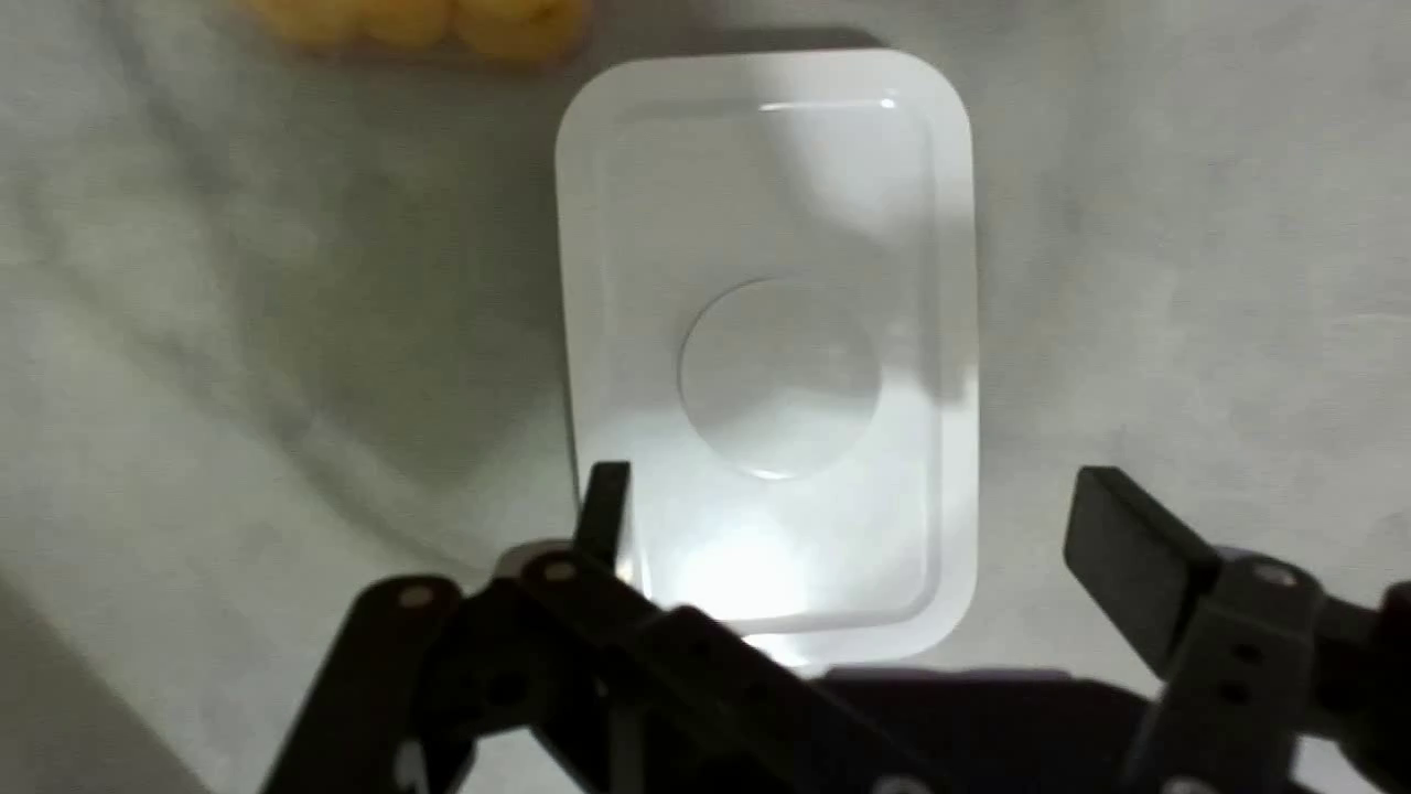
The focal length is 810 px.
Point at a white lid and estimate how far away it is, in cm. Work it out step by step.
Position in the image: (766, 185)
Endpoints: (570, 367), (976, 352)
Span in pixels = sqrt((976 - 570)**2 + (367 - 352)**2) = 406 px
True span ~ 12.2 cm
Depth = focal length * true span / span in pixels = 810 * 12.2 / 406 = 24.3 cm
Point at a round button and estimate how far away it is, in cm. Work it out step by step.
Position in the image: (781, 373)
Endpoints: (698, 318), (858, 438)
Span in pixels = sqrt((858 - 698)**2 + (438 - 318)**2) = 200 px
True span ~ 6.1 cm
Depth = focal length * true span / span in pixels = 810 * 6.1 / 200 = 24.7 cm
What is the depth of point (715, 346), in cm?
24.1
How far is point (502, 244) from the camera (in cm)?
23.4
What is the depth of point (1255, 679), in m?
0.087
